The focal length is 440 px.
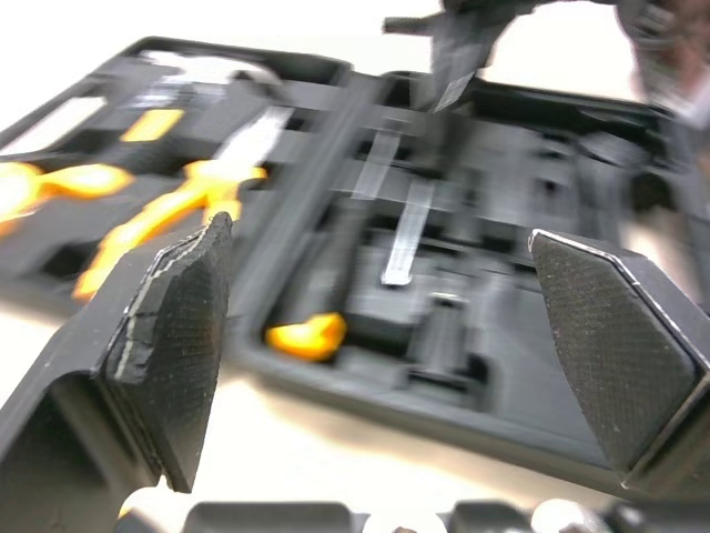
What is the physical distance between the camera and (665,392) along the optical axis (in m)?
0.061

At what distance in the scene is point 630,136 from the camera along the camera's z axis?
0.837 feet

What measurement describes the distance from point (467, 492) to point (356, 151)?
17.4cm

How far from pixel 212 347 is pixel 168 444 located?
0.074 ft

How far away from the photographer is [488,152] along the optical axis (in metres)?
0.241

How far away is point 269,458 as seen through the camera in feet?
0.525

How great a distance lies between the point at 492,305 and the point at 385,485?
83 millimetres

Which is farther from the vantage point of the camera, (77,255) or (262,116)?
(262,116)

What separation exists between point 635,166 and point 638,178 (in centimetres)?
1.4

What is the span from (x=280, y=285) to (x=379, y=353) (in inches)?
1.99

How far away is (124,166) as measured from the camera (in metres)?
0.245

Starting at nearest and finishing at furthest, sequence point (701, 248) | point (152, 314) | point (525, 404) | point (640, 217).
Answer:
1. point (152, 314)
2. point (525, 404)
3. point (701, 248)
4. point (640, 217)

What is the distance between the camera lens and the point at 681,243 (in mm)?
196

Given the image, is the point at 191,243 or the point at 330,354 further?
the point at 330,354

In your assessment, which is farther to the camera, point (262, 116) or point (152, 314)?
point (262, 116)

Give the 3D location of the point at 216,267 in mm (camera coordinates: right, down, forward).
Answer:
(-27, 0, 86)

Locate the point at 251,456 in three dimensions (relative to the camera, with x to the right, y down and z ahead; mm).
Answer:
(-38, 70, 161)

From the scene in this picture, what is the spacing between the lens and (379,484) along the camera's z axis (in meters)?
0.153

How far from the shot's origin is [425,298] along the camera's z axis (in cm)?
18.7

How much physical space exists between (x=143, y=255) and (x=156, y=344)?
0.71 inches

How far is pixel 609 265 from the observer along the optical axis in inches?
2.87

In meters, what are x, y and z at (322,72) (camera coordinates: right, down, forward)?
(-0.021, -0.128, 0.289)

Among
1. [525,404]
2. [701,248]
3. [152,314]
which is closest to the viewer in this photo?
[152,314]
